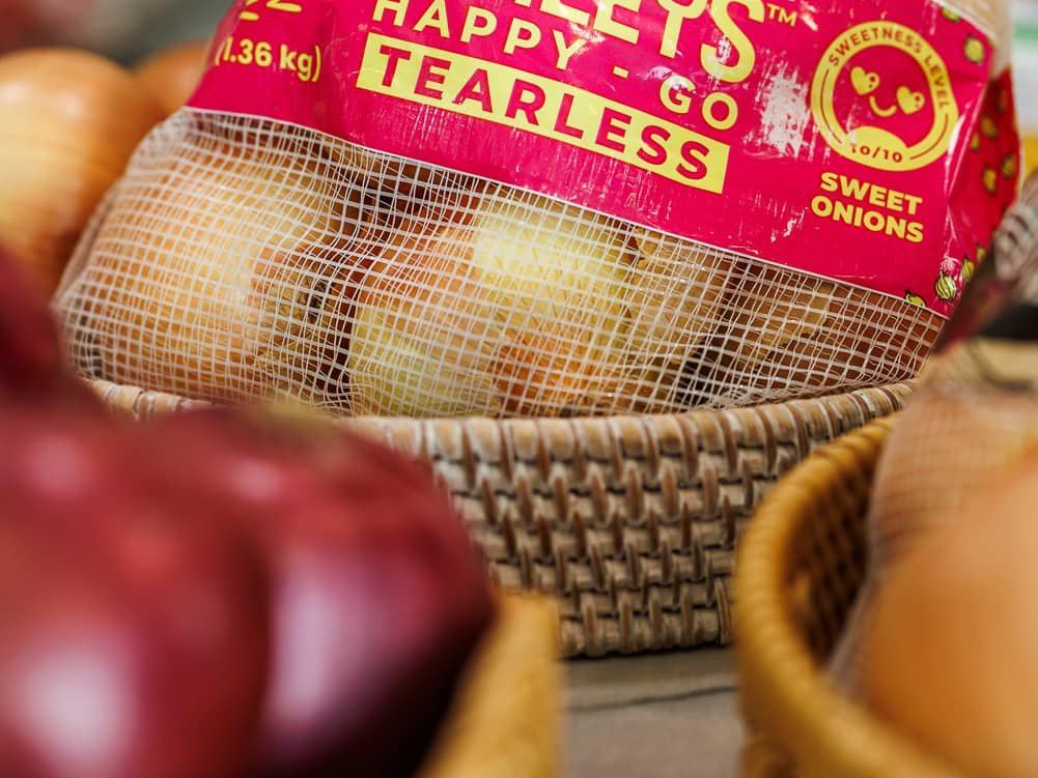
The depth of the wicker basket located at (616, 506) is 25.9 in.
The yellow onion located at (205, 265) sits 27.6 in from the camera.
The estimated depth of the spot at pixel (608, 661) from the camera is 26.8 in.
Measured in 3D, the distance from the wicker basket located at (616, 506) to the spot at pixel (608, 661) is 1.9 in.
